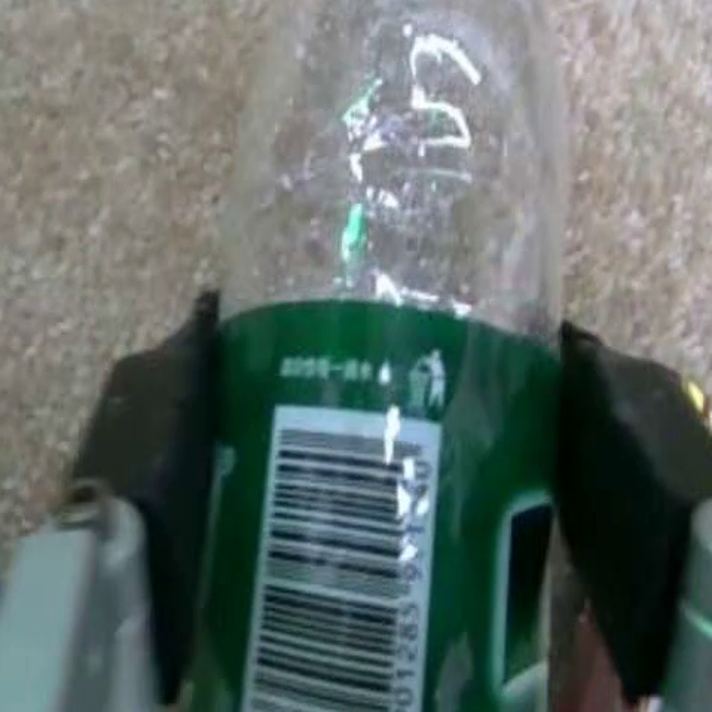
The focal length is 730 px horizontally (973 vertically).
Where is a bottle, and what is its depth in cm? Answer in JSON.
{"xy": [367, 683], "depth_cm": 9.0}
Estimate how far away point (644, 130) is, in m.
0.173
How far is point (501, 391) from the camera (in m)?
0.101
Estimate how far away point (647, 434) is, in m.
0.095
